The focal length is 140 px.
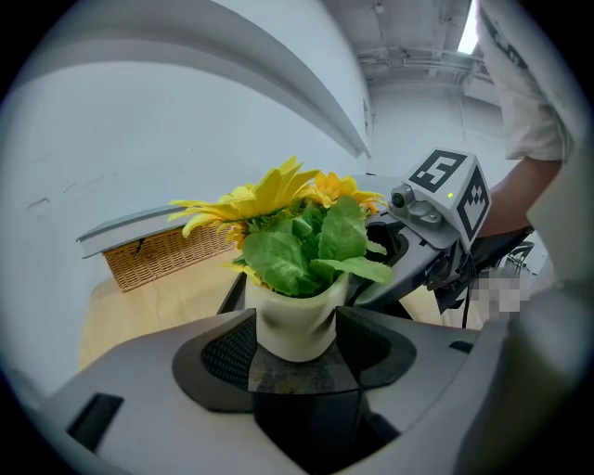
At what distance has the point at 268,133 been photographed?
51.3 centimetres

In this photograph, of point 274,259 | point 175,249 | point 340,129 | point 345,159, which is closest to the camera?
point 274,259

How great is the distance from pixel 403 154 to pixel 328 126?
1.893 m

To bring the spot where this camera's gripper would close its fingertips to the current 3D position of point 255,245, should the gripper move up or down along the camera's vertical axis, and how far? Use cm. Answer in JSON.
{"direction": "up", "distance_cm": 5.0}

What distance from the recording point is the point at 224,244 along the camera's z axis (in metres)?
0.337

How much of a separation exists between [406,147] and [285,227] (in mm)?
2953

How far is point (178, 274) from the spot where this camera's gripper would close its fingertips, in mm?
292

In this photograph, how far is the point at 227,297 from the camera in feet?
0.531

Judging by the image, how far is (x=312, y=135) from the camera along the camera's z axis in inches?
30.67

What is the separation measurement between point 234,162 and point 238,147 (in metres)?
0.061

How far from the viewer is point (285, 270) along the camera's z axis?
0.294 feet

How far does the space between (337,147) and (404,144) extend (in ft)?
5.809

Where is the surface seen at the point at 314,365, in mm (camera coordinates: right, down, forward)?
(14, 123, 110)

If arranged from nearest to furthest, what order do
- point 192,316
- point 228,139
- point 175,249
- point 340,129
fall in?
1. point 192,316
2. point 175,249
3. point 228,139
4. point 340,129

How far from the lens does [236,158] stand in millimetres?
431

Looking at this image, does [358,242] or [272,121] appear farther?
[272,121]

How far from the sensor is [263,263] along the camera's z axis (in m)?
0.089

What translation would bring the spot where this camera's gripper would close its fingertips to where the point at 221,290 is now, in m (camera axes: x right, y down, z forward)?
(-0.144, 0.033, 0.106)

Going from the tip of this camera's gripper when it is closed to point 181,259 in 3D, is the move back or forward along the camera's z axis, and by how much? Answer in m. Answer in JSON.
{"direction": "forward", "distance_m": 0.141}

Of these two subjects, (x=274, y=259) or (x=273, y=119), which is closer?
(x=274, y=259)

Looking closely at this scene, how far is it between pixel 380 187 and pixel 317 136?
55.8 centimetres

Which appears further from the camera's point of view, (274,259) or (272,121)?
(272,121)

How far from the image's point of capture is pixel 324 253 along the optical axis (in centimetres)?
9.7

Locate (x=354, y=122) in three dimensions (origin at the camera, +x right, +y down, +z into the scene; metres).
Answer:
(0.493, -1.080, 1.005)

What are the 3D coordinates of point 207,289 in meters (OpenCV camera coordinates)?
(-0.162, 0.086, 0.212)

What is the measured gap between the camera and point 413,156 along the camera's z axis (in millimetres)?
1772

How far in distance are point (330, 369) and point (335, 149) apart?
1.408 meters
